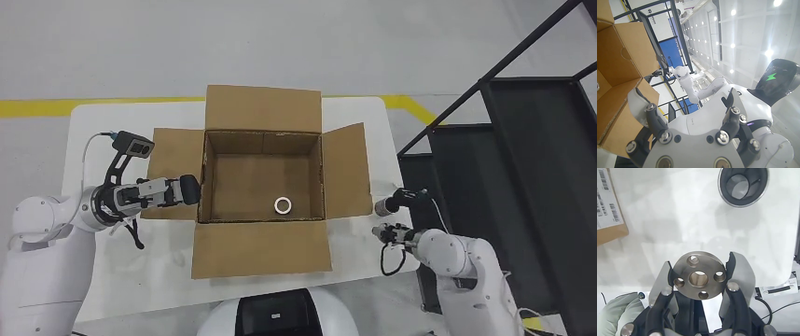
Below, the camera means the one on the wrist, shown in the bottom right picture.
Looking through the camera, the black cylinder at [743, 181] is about 0.176 m away.
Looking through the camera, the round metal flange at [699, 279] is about 0.120 m away.
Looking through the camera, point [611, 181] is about 0.219 m away.
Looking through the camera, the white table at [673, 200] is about 0.212 m away.
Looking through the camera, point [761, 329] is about 0.061 m away.
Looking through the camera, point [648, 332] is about 0.059 m away.
